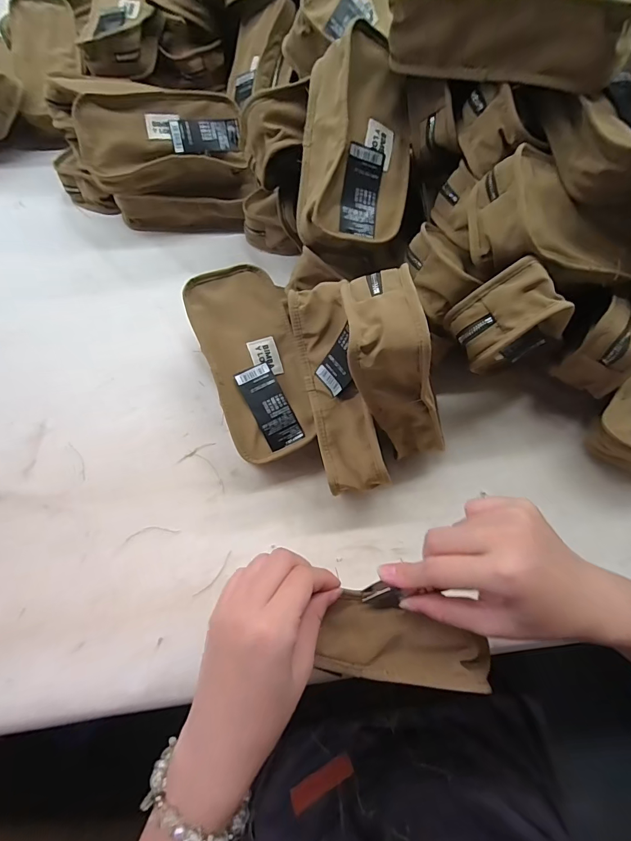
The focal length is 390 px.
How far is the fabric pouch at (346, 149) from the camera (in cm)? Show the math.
Endpoints: (360, 19), (352, 278)
Physical size ≈ 25.3 cm
Size in pixels = √((360 − 352)² + (278 − 19)²) = 259 px
Depth = focal length × physical size / size in pixels = 390 × 25.3 / 259 = 38.1 cm
